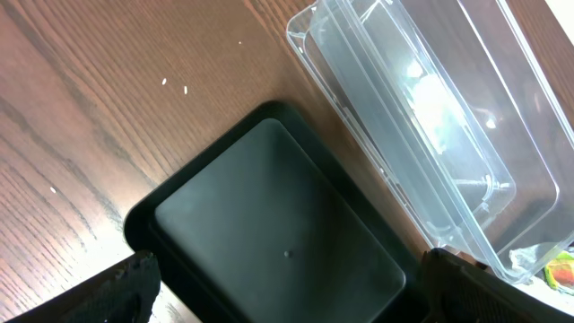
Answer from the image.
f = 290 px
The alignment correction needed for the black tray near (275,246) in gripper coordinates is 1 cm to the left and 14 cm down.
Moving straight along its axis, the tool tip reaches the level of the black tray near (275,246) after 16 cm.
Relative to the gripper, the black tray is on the left.
